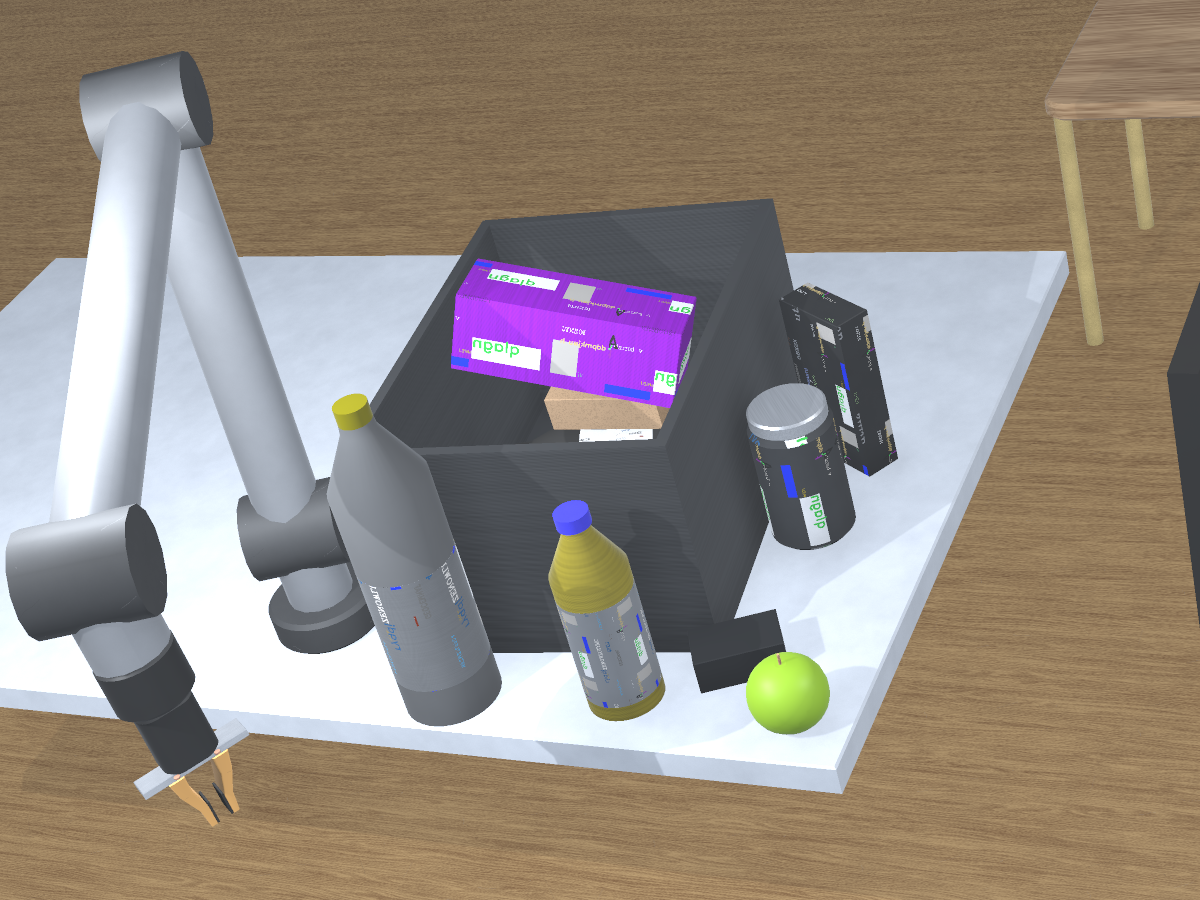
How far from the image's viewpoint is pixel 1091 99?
365.9 centimetres

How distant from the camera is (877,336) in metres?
2.36

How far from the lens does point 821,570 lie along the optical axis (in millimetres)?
2063

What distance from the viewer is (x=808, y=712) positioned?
1.86m

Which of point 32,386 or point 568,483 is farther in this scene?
point 32,386

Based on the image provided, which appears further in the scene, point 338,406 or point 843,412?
point 843,412

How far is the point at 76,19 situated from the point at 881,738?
4.08m

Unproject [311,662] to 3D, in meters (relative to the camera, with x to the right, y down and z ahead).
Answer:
(-0.266, 0.196, 2.135)

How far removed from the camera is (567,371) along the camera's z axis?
2.05m

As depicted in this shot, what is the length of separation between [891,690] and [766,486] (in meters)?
1.32

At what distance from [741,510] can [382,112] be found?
3548 mm

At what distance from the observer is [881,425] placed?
2146mm

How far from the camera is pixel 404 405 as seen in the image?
82.48 inches

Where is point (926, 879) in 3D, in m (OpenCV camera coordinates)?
(0.423, 0.556, 3.000)

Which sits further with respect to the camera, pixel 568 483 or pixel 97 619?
pixel 568 483

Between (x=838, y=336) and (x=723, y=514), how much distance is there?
199mm

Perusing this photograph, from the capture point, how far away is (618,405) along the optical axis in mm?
2102

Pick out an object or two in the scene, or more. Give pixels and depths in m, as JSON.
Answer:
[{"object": "jar", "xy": [800, 466], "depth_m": 2.033}, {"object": "box", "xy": [841, 372], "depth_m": 2.106}]
